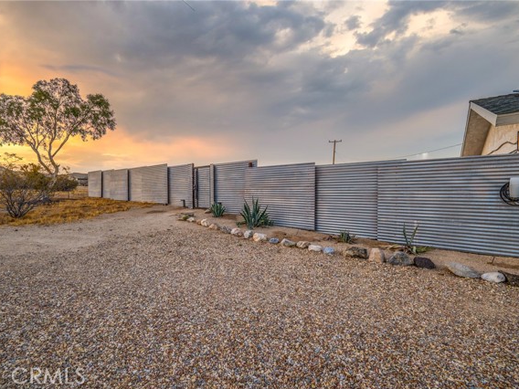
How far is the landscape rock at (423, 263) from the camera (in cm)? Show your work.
Edge pixels: (413, 261), (435, 265)
Actual size: about 40.7 cm
Apparent size = sqrt((435 - 413)^2 + (265 - 261)^2) = 22 px
Focal length: about 230 px
Distance from the camera = focal length * actual size / apparent size = 230 * 40.7 / 22 = 425.5 cm
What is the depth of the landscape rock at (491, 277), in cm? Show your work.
Edge pixels: (480, 277), (505, 277)
Actual size: about 38.1 cm
Apparent size = 505 - 480 = 25 px
Distance from the camera = focal length * actual size / apparent size = 230 * 38.1 / 25 = 350.5 cm
